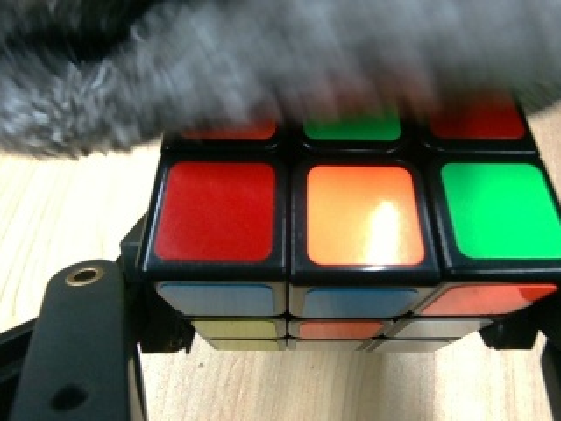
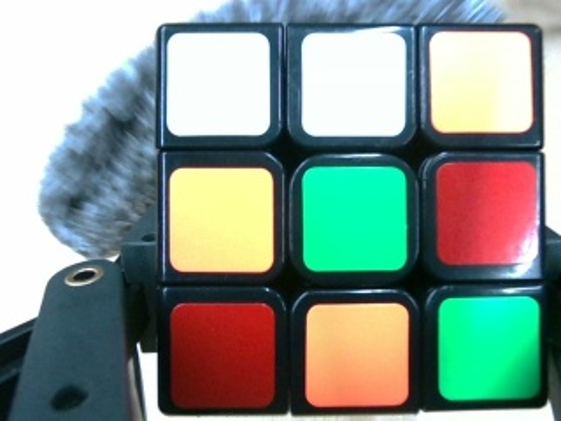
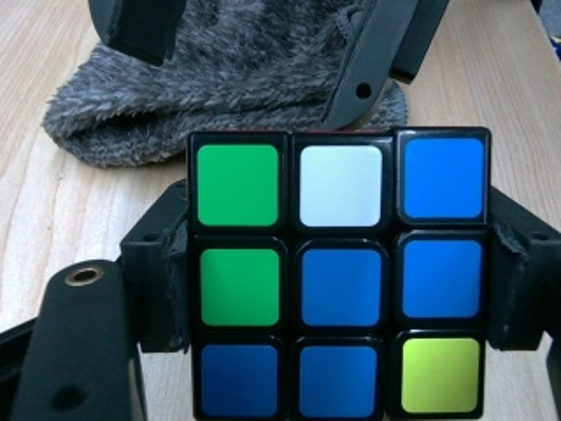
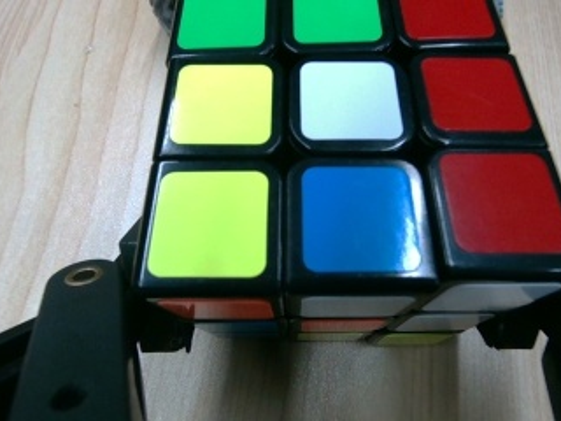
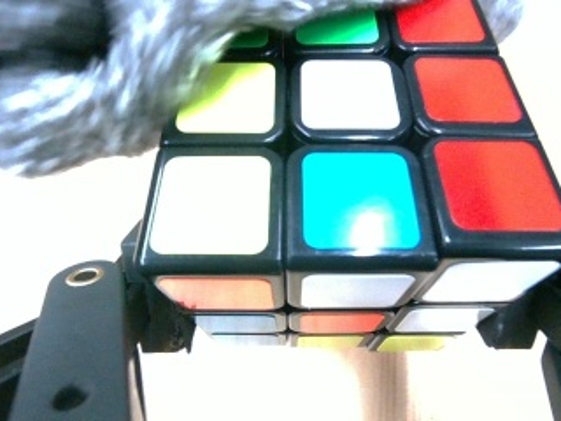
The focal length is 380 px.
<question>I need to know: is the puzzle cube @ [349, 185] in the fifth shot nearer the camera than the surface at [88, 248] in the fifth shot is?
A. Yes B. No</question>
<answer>A</answer>
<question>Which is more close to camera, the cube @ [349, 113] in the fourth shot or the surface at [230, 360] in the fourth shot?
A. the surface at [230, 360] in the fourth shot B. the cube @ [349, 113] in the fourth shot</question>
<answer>B</answer>
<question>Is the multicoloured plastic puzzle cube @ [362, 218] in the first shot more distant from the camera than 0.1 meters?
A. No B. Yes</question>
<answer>A</answer>
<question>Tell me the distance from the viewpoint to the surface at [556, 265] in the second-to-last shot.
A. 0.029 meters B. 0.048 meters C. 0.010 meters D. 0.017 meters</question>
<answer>B</answer>
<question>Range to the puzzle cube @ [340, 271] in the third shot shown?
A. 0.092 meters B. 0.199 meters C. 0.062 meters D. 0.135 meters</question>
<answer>C</answer>
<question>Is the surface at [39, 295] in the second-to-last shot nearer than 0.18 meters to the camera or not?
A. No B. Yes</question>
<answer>B</answer>
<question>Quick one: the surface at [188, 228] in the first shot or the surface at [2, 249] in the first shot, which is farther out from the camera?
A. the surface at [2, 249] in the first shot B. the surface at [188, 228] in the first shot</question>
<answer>A</answer>
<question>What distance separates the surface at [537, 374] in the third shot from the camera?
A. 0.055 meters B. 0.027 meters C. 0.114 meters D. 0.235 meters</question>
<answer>C</answer>
